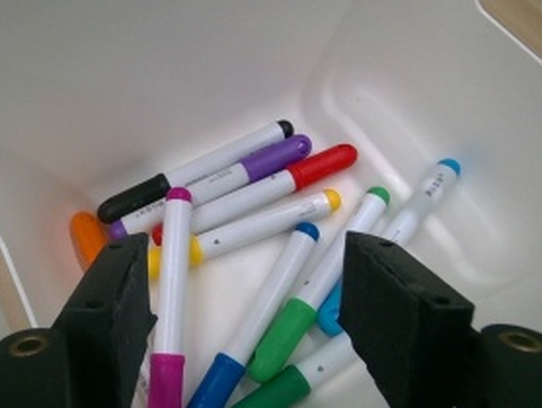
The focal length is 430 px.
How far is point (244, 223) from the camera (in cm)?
24.5
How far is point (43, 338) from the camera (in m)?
0.067
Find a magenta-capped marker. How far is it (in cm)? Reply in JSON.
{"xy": [170, 323], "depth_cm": 21.7}
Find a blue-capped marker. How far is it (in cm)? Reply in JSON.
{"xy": [256, 323], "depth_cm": 22.1}
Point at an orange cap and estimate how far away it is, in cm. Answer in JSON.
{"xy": [88, 235], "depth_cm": 23.9}
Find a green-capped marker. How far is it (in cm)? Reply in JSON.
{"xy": [324, 284], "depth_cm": 22.7}
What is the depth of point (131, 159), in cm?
25.0
